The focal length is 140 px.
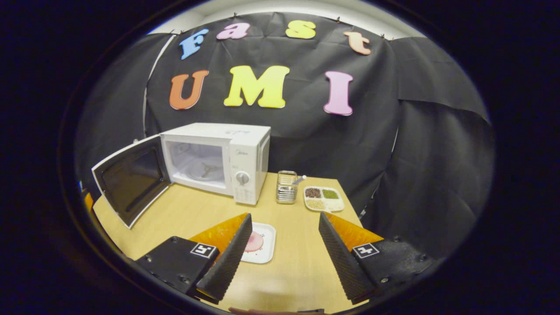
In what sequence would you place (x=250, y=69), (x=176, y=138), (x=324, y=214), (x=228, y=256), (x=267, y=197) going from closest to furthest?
(x=228, y=256)
(x=324, y=214)
(x=176, y=138)
(x=267, y=197)
(x=250, y=69)

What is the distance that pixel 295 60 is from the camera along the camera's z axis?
60.1cm

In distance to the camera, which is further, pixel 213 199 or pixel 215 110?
pixel 215 110

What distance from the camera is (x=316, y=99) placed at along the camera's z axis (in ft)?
2.253

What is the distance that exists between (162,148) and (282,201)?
1.723 ft

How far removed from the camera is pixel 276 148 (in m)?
0.803

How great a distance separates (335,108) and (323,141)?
0.769 ft

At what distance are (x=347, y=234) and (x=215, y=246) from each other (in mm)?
105

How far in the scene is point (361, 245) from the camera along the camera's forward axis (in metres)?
0.068

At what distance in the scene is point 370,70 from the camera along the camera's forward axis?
1.865 ft

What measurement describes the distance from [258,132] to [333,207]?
0.432m

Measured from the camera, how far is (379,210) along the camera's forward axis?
30.58 inches

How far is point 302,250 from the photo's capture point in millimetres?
303

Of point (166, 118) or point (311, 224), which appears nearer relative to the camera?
point (311, 224)

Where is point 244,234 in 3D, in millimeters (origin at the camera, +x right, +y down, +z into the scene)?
(-35, 81, 114)

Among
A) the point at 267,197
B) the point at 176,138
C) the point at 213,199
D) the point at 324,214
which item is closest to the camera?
the point at 324,214

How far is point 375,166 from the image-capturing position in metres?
0.822

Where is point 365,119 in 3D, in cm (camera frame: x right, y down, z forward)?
(52.1, -28.2, 71.0)

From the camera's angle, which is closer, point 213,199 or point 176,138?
point 176,138

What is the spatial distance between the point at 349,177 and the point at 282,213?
62.8cm

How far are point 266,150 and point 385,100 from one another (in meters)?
0.845

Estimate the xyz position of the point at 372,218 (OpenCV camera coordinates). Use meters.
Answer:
(0.710, 0.507, 0.818)

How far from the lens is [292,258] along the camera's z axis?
27.4 cm
